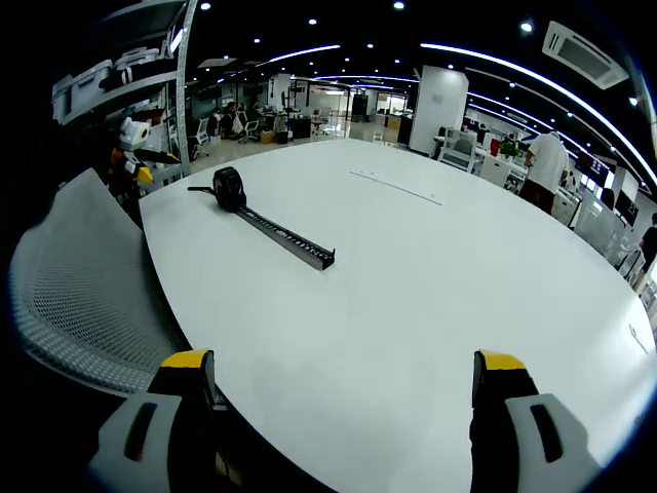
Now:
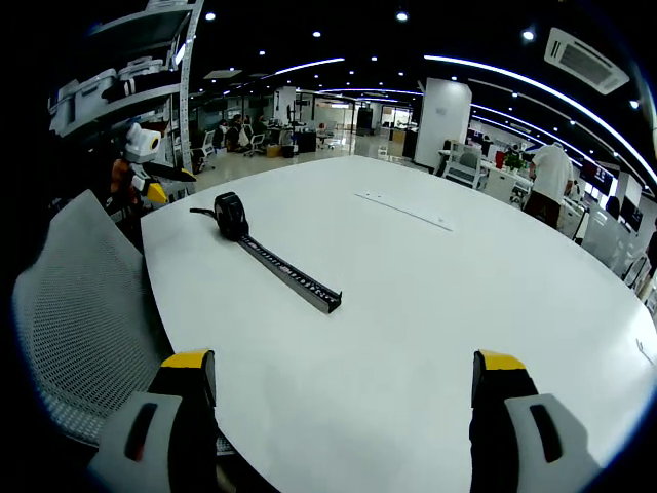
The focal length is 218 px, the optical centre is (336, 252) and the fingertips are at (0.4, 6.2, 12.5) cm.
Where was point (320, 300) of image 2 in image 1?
[314, 258]
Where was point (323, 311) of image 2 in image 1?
[317, 268]
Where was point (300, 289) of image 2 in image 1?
[295, 249]
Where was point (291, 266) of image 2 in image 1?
[286, 230]
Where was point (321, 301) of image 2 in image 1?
[315, 259]
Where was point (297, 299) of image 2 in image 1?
[292, 260]
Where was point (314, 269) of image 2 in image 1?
[309, 235]
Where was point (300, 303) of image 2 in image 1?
[295, 264]
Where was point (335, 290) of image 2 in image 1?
[328, 248]
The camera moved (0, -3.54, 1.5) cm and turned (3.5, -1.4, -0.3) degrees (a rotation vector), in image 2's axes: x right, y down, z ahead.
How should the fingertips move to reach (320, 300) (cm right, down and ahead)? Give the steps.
In image 1: (314, 258)
Lens distortion: small
Corrected for the turn = (314, 258) rotated by (-3.5, 1.4, 0.3) degrees = (319, 271)
Shift in y = 271 - 300 = -29 px
Pixels from centre = 271 - 252 = 19 px
Depth = (focal length · move down - pixels from centre · move ahead) / shift = (218 · (-3.54) - 19 · 1.5) / (-29) = (-771.72 - 28.5) / (-29) = -800.22 / (-29) = 27.6 cm
Right of the camera = (x - centre x) · depth / focal length = (320 - 336) · 27.6 / 218 = -2.0 cm
Down from the camera = (y - centre y) · depth / focal length = (300 - 252) · 27.6 / 218 = 6.1 cm
From the fingertips = (right, down, depth) - fingertips = (-2.0, 6.1, 27.6) - (0.4, 6.2, 12.5) = (-2.4, -0.1, 15.1) cm
If I closed now, would that point be between the fingertips? no
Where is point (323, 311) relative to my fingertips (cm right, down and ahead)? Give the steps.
In image 1: (317, 268)
Lens distortion: small
Corrected for the turn = (317, 268) rotated by (-3.5, 1.4, 0.3) degrees = (322, 281)
Shift in y = 281 - 311 = -30 px
Pixels from centre = 281 - 252 = 29 px
Depth = (focal length · move down - pixels from centre · move ahead) / shift = (218 · (-3.54) - 29 · 1.5) / (-30) = (-771.72 - 43.5) / (-30) = -815.22 / (-30) = 27.2 cm
Right of the camera ≈ -1.6 cm
Down from the camera ≈ 7.6 cm
From the fingertips = (right, down, depth) - fingertips = (-1.6, 7.6, 27.2) - (0.4, 6.2, 12.5) = (-2.0, 1.4, 14.7) cm
If I closed now, would that point be between the fingertips? no
